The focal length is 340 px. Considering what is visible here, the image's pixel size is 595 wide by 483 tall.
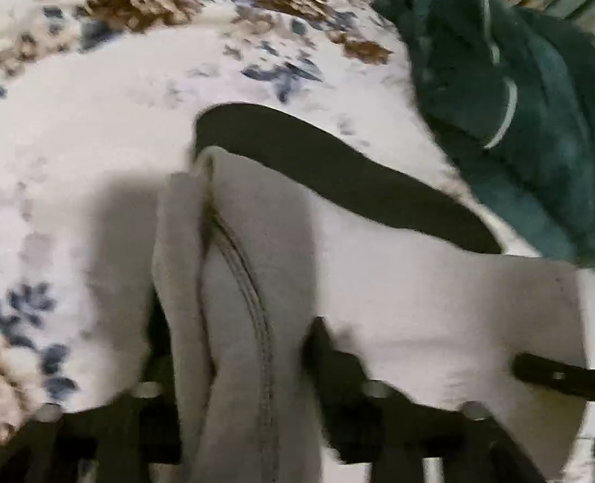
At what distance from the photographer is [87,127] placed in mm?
261

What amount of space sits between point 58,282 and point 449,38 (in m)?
0.65

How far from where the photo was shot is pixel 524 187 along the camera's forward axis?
48.9cm

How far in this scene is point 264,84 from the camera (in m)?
0.38

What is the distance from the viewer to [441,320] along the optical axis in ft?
0.65

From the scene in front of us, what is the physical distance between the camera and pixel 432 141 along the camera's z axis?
49.9 cm

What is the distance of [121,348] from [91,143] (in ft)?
0.62

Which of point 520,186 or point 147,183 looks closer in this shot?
point 147,183

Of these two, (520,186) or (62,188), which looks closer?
(62,188)

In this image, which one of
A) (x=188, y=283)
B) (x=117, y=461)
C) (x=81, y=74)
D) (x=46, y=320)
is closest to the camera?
(x=117, y=461)

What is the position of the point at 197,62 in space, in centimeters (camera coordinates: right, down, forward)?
(-11.2, -21.2, 34.0)

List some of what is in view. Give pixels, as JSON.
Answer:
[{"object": "black band", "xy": [340, 179]}, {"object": "small white garment", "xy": [444, 321]}]

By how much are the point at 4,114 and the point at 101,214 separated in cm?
16.6

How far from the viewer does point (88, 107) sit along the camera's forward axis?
10.44 inches

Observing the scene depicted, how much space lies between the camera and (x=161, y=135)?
29.2 centimetres

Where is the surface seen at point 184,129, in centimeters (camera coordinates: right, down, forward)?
(-11.0, -11.2, 30.5)

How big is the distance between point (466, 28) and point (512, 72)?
11.4 cm

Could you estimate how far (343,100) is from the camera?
432mm
